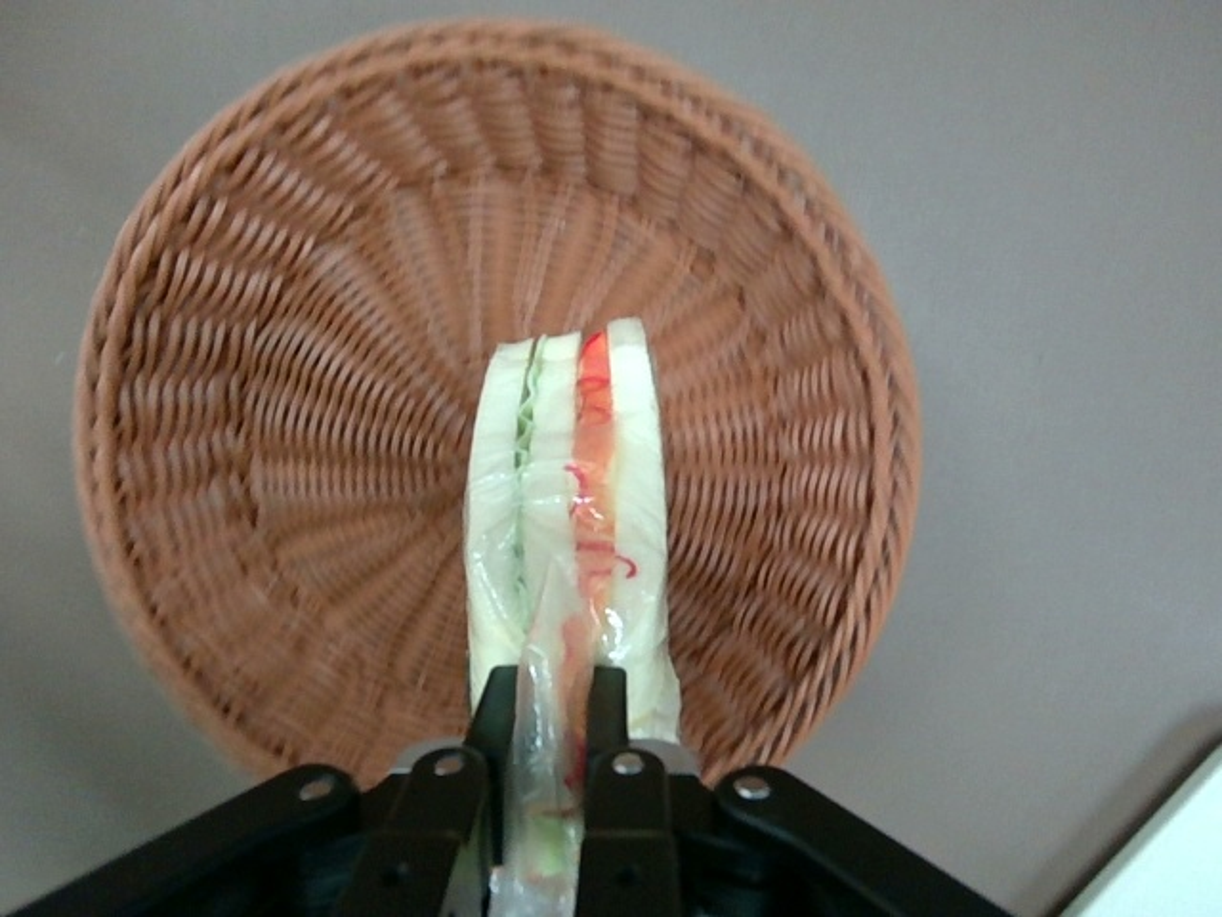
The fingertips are 154 mm off the work surface.
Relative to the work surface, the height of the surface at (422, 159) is 25 mm.
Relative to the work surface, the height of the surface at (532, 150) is 25 mm.
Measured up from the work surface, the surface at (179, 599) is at 45 mm.
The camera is 308 mm above the work surface.
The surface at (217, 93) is 0 mm above the work surface.
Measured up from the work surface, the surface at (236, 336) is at 19 mm.
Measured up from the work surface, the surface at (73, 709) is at 0 mm.
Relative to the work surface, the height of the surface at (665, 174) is 36 mm.
